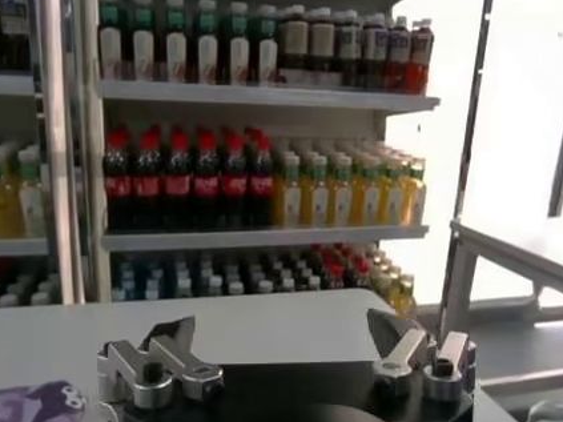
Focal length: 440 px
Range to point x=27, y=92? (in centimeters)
The camera is separated from point x=27, y=92 by 93.9 cm.
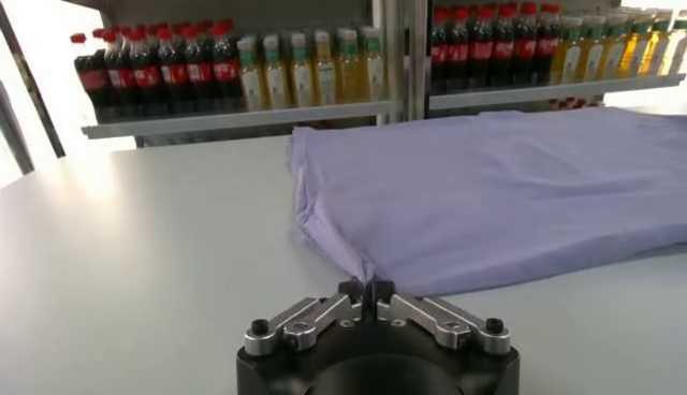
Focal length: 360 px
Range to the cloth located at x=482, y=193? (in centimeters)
The camera is separated from the cloth located at x=482, y=193 by 34.2 cm.
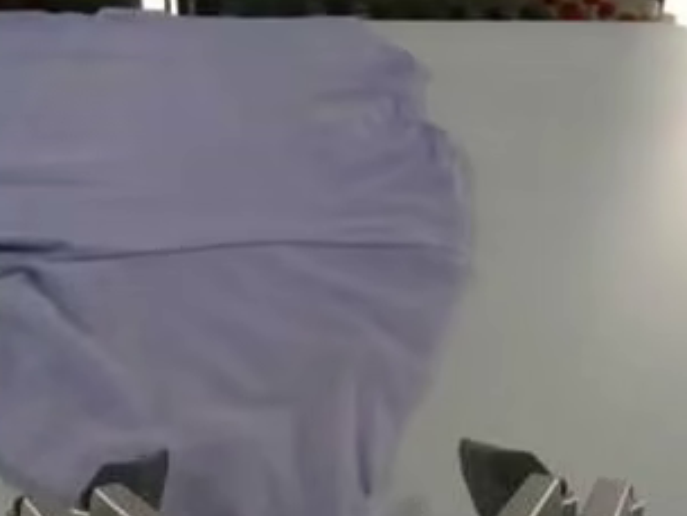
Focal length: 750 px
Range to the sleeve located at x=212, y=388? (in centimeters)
The camera is separated from the sleeve located at x=212, y=388 by 26.7 cm.
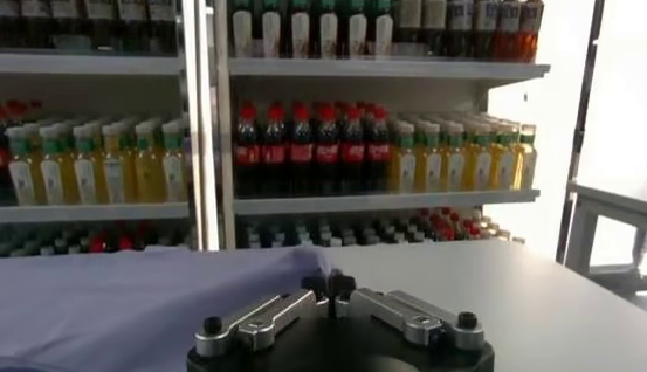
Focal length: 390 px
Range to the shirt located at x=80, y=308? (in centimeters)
The camera is separated from the shirt located at x=80, y=308 by 35.0 cm.
